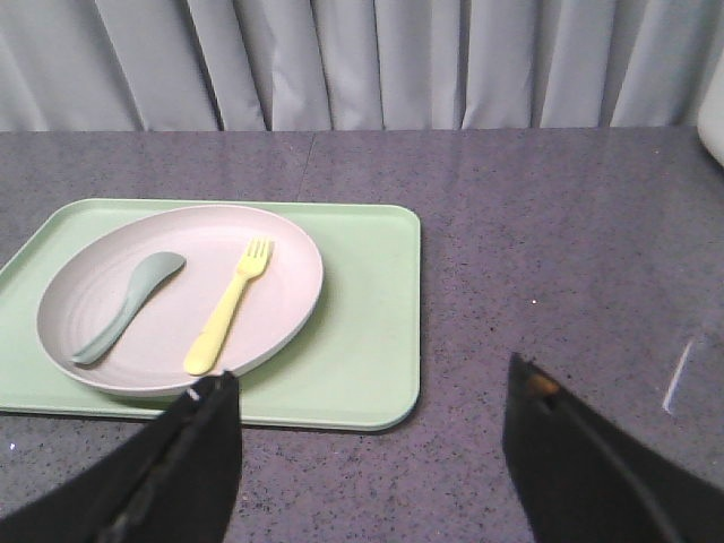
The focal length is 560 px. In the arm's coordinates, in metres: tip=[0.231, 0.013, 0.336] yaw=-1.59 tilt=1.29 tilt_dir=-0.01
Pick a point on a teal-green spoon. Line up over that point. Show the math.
Teal-green spoon: pixel (127, 303)
Going straight down, the gripper lands: below the picture
Gap right in the picture ≈ -0.209 m
Gap up in the picture ≈ 0.277 m
Picture right, in the arm's axes = (cos(yaw), sin(yaw)) = (cos(-1.59), sin(-1.59)) = (-0.019, -1.000)
Picture up, in the arm's axes = (-sin(yaw), cos(yaw)) = (1.000, -0.019)
Move = gap right * picture right + gap up * picture up = -0.209 * (-0.019, -1.000) + 0.277 * (1.000, -0.019) = (0.281, 0.204) m
Goal = tip + move = (0.231, 0.013) + (0.281, 0.204) = (0.512, 0.217) m
Distance to move = sqrt(0.281^2 + 0.204^2) = 0.347 m
Lined up before moving (within 0.02 m)? 0.347 >= 0.02, so no
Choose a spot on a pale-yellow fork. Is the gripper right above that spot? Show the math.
Pale-yellow fork: pixel (230, 306)
Going straight down, the gripper lands: below the picture
Gap right in the picture ≈ -0.126 m
Gap up in the picture ≈ 0.278 m
Picture right, in the arm's axes = (cos(yaw), sin(yaw)) = (cos(-1.59), sin(-1.59)) = (-0.019, -1.000)
Picture up, in the arm's axes = (-sin(yaw), cos(yaw)) = (1.000, -0.019)
Move = gap right * picture right + gap up * picture up = -0.126 * (-0.019, -1.000) + 0.278 * (1.000, -0.019) = (0.280, 0.121) m
Goal = tip + move = (0.231, 0.013) + (0.280, 0.121) = (0.511, 0.134) m
Distance to move = sqrt(0.280^2 + 0.121^2) = 0.305 m
Lined up (within 0.02 m)? 0.305 >= 0.02, so no
